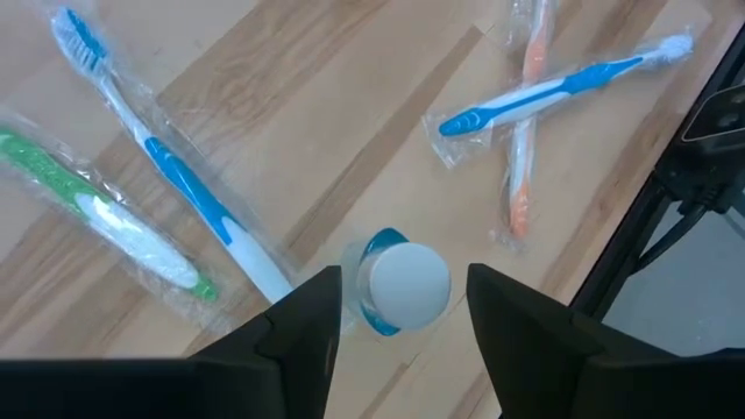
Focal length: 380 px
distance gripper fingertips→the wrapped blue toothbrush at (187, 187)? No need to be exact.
approximately 11 centimeters
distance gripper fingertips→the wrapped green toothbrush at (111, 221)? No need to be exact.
approximately 14 centimeters
